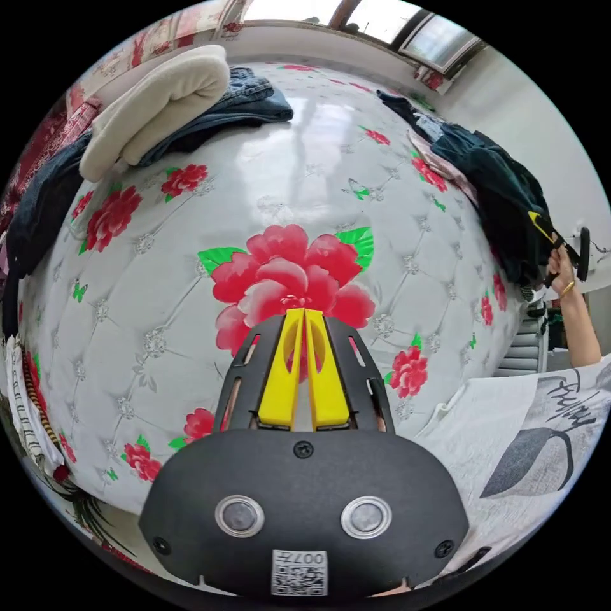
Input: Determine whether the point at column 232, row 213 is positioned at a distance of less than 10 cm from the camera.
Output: no
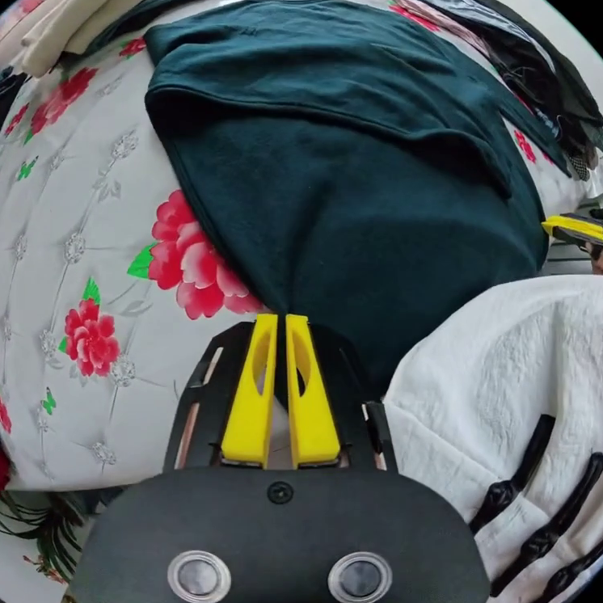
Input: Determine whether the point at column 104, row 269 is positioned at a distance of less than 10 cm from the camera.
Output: no
